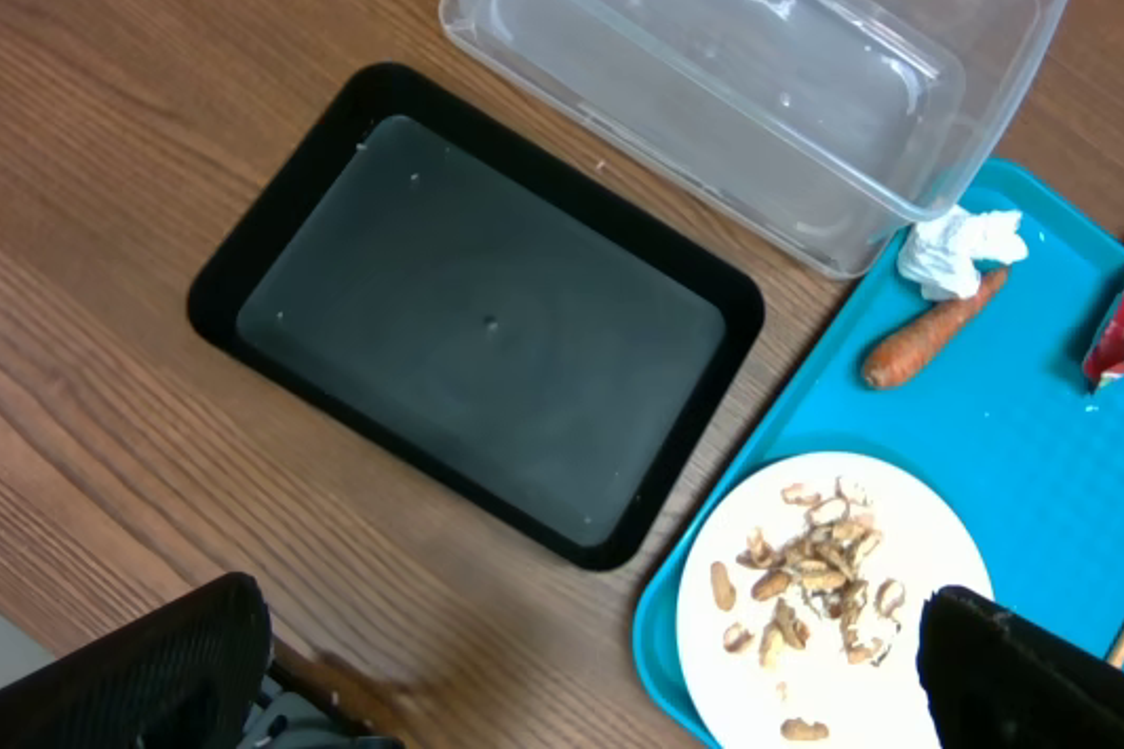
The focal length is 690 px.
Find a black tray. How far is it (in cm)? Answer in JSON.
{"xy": [437, 283], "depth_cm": 39.9}
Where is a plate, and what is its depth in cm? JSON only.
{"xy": [869, 699], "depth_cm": 38.3}
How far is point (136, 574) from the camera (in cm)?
35.4
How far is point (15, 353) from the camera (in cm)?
36.5
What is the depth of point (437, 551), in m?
0.375
